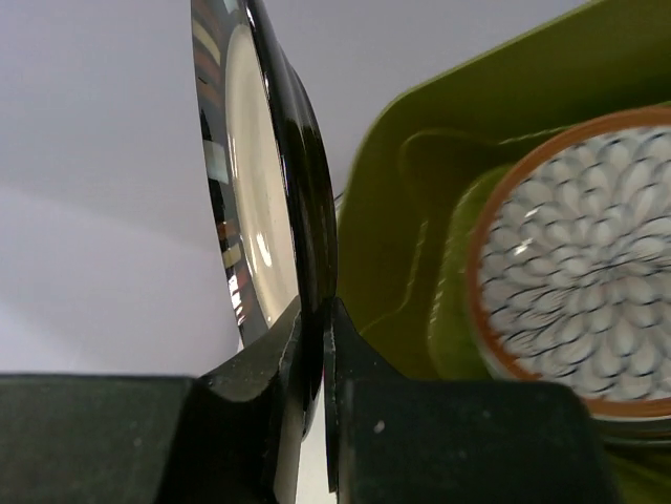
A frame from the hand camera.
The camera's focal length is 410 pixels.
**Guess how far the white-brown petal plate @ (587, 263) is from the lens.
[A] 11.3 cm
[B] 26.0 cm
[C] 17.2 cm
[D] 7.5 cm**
B

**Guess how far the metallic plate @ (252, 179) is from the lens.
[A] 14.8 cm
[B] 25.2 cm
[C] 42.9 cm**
B

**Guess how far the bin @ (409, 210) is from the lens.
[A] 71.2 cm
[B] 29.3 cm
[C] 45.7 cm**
C

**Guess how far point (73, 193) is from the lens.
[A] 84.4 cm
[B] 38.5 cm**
A

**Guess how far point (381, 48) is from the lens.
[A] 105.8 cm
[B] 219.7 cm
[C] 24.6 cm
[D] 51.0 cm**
D

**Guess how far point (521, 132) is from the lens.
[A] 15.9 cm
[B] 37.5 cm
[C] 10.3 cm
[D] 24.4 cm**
B

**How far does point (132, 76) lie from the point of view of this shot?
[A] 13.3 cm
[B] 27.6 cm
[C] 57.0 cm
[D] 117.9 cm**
C

